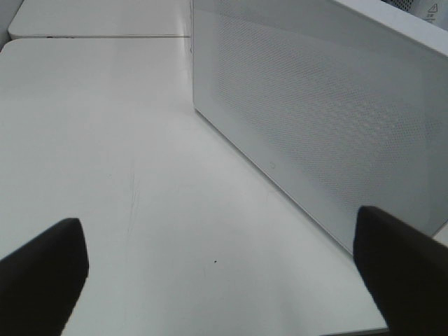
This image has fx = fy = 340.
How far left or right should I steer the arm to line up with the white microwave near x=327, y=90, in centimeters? 9.8 centimeters right.
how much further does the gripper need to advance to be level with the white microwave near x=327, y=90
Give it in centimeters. 21.1 centimeters.
